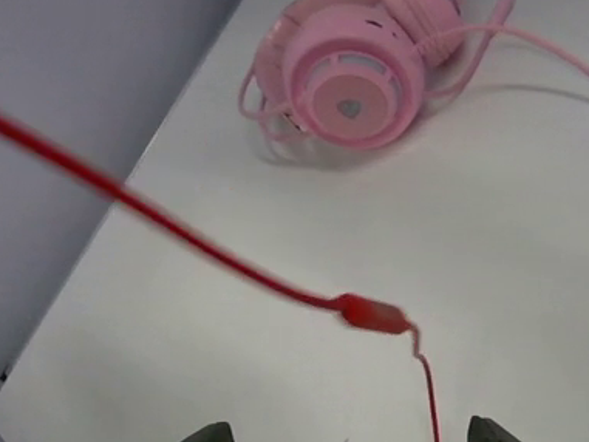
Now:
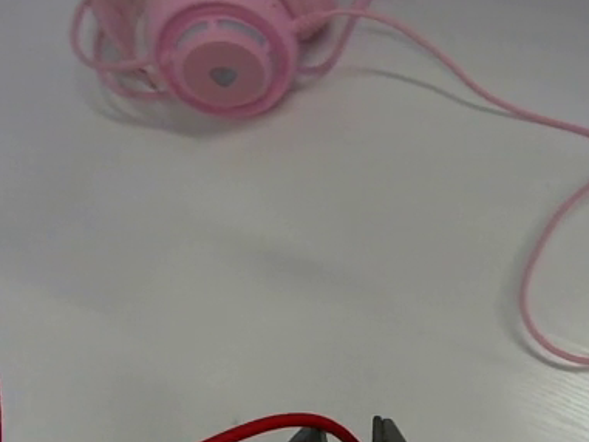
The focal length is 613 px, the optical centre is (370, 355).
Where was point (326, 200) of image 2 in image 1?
[449, 219]
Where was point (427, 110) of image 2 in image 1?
[558, 117]
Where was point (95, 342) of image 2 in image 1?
[238, 362]
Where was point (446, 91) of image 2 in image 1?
[579, 95]
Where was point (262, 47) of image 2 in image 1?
[382, 75]
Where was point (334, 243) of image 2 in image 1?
[454, 261]
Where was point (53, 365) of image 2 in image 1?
[205, 383]
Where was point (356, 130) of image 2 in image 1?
[483, 146]
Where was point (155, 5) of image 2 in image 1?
[288, 53]
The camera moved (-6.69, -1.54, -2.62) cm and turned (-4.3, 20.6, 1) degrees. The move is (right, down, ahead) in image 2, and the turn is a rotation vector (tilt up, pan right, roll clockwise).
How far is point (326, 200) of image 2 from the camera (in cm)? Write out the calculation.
Same point in image 1: (449, 219)
Lens distortion: small
Without the rotation = (449, 219) rotated by (4.3, -20.6, -1) degrees = (222, 167)
Disparity in x = 222 - 326 = -104 px
Pixels from centre = 222 - 370 = -148 px
Depth = (focal length × move right - pixels from centre × move ahead) / disparity = (613 × (-6.69) - (-148) × (-2.62)) / (-104) = (-4100.97 - 387.76) / (-104) = -4488.73 / (-104) = 43.2 cm
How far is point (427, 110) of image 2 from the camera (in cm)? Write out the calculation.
Same point in image 1: (558, 117)
Lens distortion: small
Without the rotation = (558, 117) rotated by (4.3, -20.6, -1) degrees = (330, 72)
Disparity in x = 330 - 427 = -97 px
Pixels from centre = 330 - 370 = -40 px
Depth = (focal length × move right - pixels from centre × move ahead) / disparity = (613 × (-6.69) - (-40) × (-2.62)) / (-97) = (-4100.97 - 104.8) / (-97) = -4205.77 / (-97) = 43.4 cm
